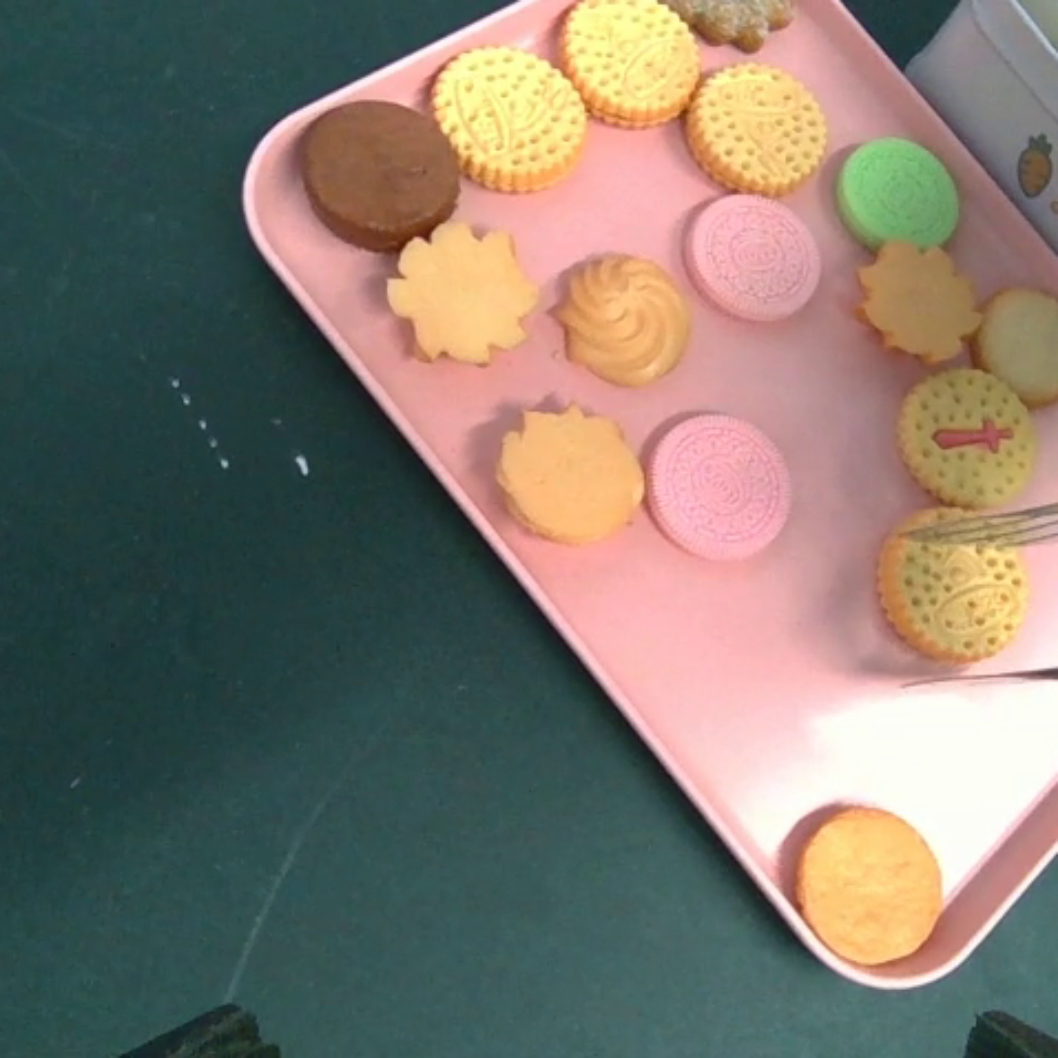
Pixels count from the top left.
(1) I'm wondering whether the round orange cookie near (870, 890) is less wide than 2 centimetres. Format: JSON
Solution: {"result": false}
